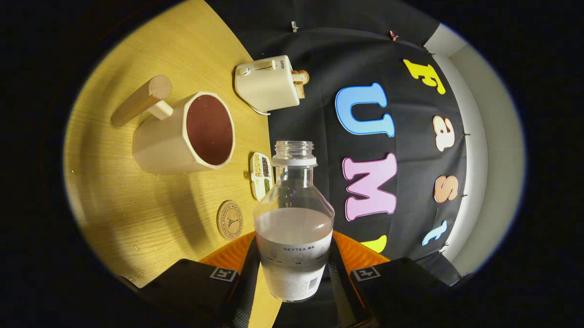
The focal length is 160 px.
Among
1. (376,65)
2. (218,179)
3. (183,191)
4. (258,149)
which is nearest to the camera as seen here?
(183,191)

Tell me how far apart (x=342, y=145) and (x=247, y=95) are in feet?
1.622

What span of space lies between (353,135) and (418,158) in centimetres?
42.3

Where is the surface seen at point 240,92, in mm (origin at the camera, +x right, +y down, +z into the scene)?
(-137, -219, 368)

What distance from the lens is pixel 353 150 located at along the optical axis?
0.704 metres

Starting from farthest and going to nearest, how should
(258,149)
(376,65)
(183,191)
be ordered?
1. (376,65)
2. (258,149)
3. (183,191)

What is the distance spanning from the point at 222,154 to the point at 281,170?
6.1 centimetres

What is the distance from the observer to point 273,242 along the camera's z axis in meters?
0.092

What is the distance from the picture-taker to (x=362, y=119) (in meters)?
0.692

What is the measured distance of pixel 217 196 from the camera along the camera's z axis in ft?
0.822

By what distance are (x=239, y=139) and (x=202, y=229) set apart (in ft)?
0.915

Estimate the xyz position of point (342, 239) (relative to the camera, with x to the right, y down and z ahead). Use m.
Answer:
(0.042, 0.073, 0.116)

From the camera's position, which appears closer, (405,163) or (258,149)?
(258,149)

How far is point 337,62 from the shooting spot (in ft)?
2.246

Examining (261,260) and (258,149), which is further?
(258,149)

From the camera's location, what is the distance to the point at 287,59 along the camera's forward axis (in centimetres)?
34.2

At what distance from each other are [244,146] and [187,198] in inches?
10.31

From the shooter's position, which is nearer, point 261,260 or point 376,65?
point 261,260

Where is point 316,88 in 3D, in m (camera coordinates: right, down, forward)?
(0.122, -0.431, 0.706)

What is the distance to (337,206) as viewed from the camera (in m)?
0.726

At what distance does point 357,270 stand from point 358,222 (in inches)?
30.40

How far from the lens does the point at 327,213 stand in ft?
0.339

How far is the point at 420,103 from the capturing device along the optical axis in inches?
25.41
